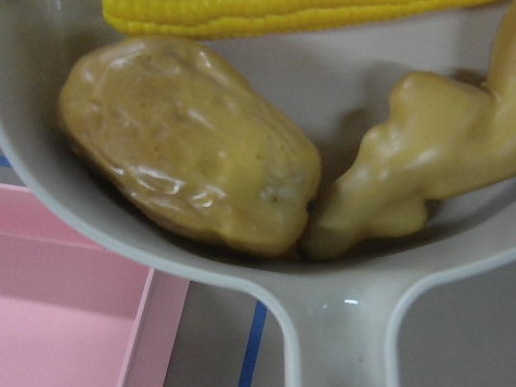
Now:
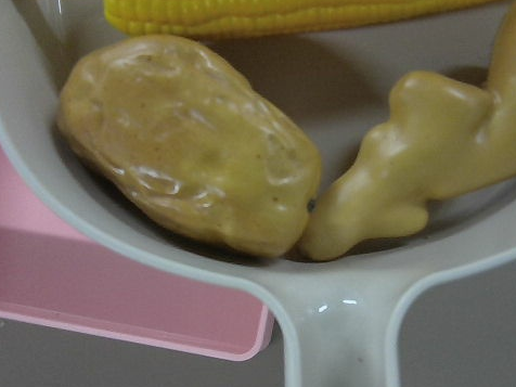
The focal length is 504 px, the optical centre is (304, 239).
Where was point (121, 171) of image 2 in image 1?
moved
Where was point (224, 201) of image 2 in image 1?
moved
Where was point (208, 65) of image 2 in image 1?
moved
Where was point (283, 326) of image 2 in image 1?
moved
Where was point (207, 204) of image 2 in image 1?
moved
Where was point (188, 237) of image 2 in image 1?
moved
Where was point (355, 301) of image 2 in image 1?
moved
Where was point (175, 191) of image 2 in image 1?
moved
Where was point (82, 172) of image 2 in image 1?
moved
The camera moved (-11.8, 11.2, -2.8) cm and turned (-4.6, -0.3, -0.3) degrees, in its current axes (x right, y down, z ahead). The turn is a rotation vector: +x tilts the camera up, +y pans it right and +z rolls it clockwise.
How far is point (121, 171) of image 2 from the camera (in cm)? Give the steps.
In image 1: it moved, so can't triangulate
Depth by eye ≈ 15.4 cm
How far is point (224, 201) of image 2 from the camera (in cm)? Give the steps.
In image 1: it moved, so can't triangulate
Depth by eye ≈ 15.1 cm
